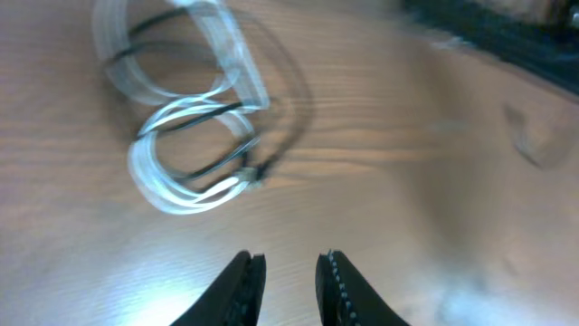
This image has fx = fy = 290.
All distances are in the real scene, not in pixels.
<question>How far from the spot at x=238, y=129 is the spot at x=155, y=91?</question>
<answer>8.0 cm.</answer>
<question>Estimate depth: the spot at x=520, y=158.</question>
<answer>51.8 cm.</answer>
<question>Depth-wise, which is further back, the spot at x=238, y=129 or the spot at x=159, y=258?</question>
<answer>The spot at x=238, y=129.</answer>
<question>Now determine: the spot at x=185, y=107 or the spot at x=525, y=249, which is farther from the camera?</question>
<answer>The spot at x=525, y=249.</answer>
<question>From this vantage point, how far off is the spot at x=155, y=91?</question>
<answer>25.5 cm.</answer>
<question>Let me know the depth of the spot at x=106, y=180.</question>
<answer>23.2 cm.</answer>
<question>How far apart, point to point, are the spot at x=185, y=107 and the spot at x=525, y=249?</question>
<answer>58.4 cm.</answer>
